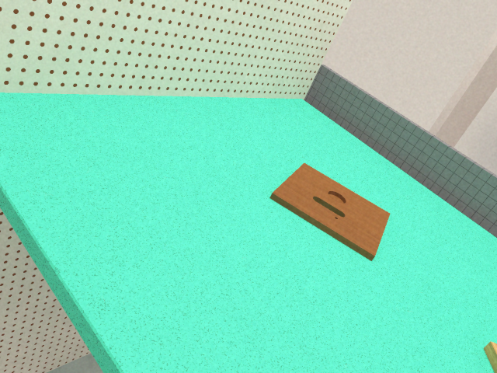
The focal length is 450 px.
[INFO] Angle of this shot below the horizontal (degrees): 29°
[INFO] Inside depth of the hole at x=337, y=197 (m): 0.008 m
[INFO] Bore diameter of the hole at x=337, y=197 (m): 0.038 m
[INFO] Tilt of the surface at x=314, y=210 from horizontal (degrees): 0°
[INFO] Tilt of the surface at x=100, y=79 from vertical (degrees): 0°
